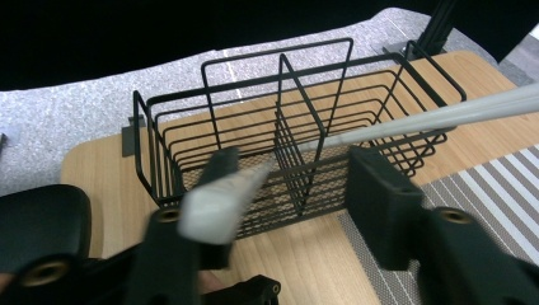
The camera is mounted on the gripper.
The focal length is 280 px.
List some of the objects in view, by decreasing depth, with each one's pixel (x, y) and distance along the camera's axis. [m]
1. striped placemat: [502, 193]; 0.292 m
2. black chair: [55, 219]; 0.258 m

